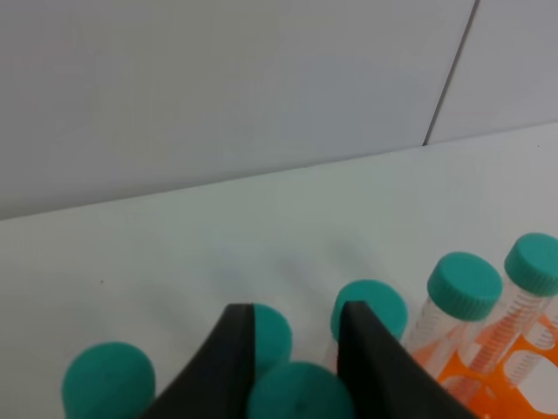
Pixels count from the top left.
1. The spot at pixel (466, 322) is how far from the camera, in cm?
I'd say 18.5cm.
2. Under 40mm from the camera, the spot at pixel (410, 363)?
No.
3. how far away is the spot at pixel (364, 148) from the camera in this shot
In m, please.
That's 0.474m.
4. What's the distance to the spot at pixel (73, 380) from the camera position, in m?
0.126m.
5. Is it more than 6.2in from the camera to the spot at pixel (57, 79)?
Yes.
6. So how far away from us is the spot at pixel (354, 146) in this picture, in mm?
It's roughly 465mm from the lens.
